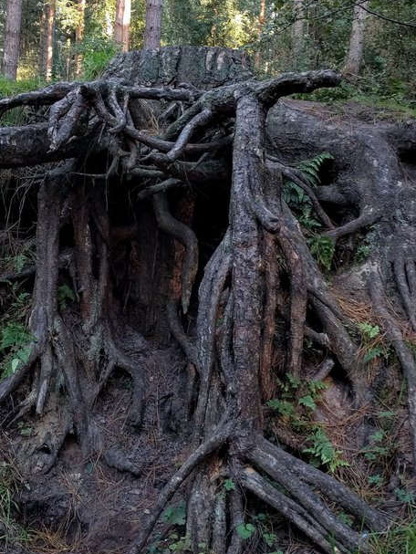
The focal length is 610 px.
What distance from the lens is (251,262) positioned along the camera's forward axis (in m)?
3.21

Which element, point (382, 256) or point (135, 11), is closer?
point (382, 256)

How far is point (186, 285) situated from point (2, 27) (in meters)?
32.0

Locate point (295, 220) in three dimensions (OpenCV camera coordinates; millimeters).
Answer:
(546, -367, 3864)

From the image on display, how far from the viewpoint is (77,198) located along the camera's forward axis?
4.28 metres

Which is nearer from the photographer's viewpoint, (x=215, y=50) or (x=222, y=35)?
(x=215, y=50)

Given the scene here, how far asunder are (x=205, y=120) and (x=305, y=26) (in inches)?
326

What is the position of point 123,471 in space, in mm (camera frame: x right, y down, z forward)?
(-517, 1143, 3839)

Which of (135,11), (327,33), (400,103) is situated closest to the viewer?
(400,103)

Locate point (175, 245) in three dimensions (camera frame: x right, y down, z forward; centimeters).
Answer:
(-24, -24, 450)

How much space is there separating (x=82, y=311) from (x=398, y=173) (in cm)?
246

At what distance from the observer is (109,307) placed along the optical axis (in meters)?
4.49

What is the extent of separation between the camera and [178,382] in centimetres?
422

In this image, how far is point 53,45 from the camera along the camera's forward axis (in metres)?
24.9

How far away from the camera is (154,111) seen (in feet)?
15.9

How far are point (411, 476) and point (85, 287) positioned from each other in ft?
7.62

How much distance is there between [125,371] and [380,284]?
1789mm

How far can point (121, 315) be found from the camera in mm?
4619

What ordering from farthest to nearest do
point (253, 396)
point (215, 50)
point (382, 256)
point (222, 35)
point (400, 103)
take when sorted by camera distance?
1. point (222, 35)
2. point (400, 103)
3. point (215, 50)
4. point (382, 256)
5. point (253, 396)

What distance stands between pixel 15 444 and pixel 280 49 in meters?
10.3

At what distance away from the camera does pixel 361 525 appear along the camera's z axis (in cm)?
293

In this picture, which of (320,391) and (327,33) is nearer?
(320,391)

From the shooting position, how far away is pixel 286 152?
4.81 m
